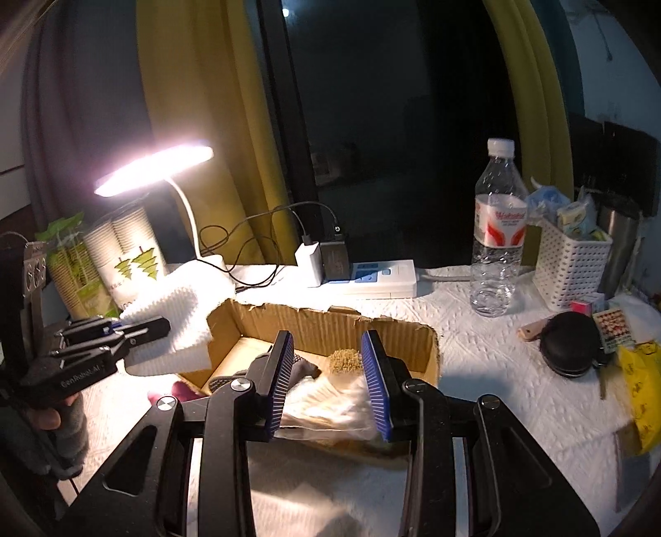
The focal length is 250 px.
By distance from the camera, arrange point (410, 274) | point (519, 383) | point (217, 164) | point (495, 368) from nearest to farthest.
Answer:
1. point (519, 383)
2. point (495, 368)
3. point (410, 274)
4. point (217, 164)

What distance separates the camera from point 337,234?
0.370 metres

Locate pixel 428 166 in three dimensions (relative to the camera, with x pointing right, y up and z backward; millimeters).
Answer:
(309, 316, -688)

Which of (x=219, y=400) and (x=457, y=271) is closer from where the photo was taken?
(x=219, y=400)

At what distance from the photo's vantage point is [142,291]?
15.24 inches

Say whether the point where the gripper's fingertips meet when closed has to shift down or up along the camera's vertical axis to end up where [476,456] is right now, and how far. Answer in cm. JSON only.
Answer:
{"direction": "down", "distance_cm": 1.9}

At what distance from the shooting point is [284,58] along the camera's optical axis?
1.742ft

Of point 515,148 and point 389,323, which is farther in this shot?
point 515,148

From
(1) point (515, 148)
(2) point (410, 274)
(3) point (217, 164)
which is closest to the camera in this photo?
(2) point (410, 274)

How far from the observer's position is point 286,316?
28.6 centimetres

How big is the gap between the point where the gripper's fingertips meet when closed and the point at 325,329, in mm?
144

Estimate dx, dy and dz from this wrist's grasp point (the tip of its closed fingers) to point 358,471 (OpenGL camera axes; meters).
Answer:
(0.026, -0.140, -0.039)

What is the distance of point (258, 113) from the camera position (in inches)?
17.64

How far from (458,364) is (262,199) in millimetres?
520

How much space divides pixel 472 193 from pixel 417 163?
213 mm

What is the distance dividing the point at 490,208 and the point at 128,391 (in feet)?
1.757

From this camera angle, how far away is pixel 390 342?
0.242 metres

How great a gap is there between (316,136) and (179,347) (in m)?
0.684

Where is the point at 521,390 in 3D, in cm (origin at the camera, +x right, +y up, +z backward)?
(20.3, -12.7, -18.6)

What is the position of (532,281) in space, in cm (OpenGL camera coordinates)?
(33.9, -2.1, -32.0)

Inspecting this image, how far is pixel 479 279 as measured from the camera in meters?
0.285

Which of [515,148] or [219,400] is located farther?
[515,148]

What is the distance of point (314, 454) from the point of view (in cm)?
19.0

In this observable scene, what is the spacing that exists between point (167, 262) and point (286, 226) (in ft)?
1.183

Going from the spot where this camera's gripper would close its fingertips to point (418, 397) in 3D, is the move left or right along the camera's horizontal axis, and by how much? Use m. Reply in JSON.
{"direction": "right", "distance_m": 0.027}

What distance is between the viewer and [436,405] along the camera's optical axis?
0.063m

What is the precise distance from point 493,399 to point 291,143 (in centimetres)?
75.4
